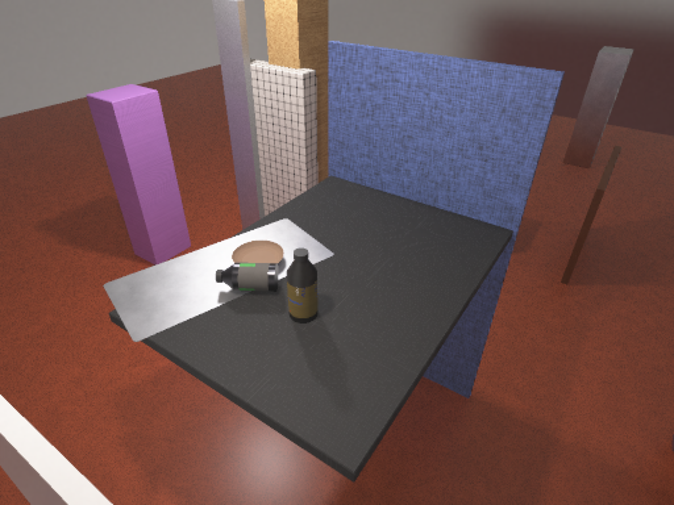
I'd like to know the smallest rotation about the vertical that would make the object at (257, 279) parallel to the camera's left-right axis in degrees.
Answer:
1
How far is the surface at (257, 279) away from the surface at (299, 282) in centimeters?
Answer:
15
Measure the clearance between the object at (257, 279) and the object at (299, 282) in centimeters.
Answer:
5
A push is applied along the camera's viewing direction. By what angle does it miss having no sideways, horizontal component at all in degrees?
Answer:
55
